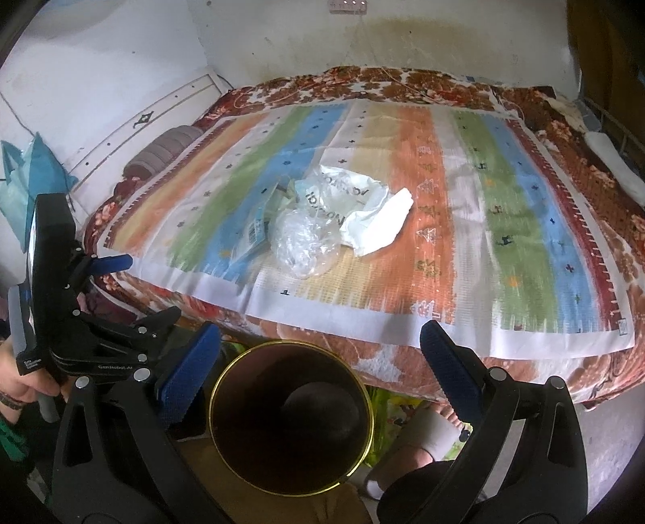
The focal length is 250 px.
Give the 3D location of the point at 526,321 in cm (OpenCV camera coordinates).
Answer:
(28.3, 9.2, 24.2)

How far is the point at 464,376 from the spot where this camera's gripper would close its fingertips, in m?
0.078

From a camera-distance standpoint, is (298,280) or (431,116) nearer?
(298,280)

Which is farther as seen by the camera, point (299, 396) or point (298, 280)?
point (299, 396)

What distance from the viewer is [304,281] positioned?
1.163ft

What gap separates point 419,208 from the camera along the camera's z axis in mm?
409

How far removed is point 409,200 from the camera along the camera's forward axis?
35.4 cm

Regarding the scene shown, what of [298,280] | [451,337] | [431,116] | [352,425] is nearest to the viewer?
[451,337]

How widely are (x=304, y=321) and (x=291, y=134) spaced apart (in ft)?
2.019

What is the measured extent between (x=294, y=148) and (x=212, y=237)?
13.69 inches

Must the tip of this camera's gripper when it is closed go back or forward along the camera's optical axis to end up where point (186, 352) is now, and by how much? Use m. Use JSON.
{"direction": "back", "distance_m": 0.048}

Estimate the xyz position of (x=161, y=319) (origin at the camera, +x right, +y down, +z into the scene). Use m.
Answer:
(-0.131, 0.053, 0.169)

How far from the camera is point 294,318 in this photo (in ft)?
1.092

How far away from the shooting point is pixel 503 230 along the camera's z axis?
1.125 ft

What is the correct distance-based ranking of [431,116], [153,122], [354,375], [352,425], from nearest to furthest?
1. [354,375]
2. [352,425]
3. [431,116]
4. [153,122]

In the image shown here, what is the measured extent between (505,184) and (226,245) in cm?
59.7

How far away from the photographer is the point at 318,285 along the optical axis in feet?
1.129

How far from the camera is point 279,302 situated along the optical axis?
346 mm

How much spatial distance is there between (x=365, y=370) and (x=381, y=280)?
12.8 cm

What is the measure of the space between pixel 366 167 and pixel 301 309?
343mm

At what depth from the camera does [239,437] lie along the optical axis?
1.060ft

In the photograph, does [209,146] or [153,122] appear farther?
[153,122]

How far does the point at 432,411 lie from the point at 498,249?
0.356m

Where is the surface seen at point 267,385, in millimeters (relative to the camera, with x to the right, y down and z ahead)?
(-105, 262, 440)

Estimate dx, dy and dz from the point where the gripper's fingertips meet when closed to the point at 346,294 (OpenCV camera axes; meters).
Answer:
(0.034, 0.016, 0.198)

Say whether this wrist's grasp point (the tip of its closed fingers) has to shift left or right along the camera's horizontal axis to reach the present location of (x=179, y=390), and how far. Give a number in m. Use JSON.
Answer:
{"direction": "left", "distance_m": 0.051}

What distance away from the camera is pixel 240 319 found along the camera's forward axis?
1.207 ft
